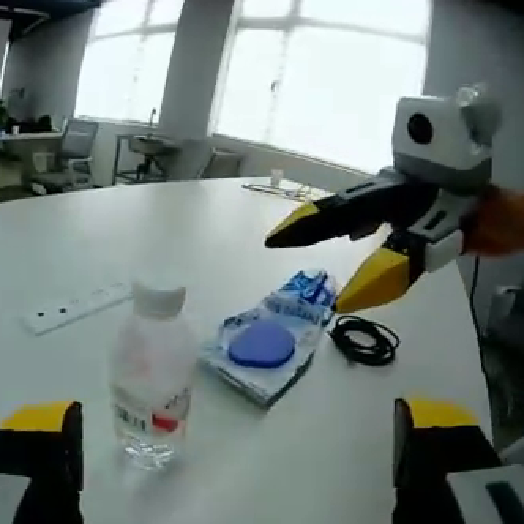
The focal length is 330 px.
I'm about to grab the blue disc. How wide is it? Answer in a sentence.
In reality, the blue disc is 8.7 centimeters wide.
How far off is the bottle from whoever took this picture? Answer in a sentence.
The camera sees the bottle at a depth of 19.1 centimeters.
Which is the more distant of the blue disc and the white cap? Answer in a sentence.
Between the blue disc and the white cap, the more distant from the lens is the blue disc.
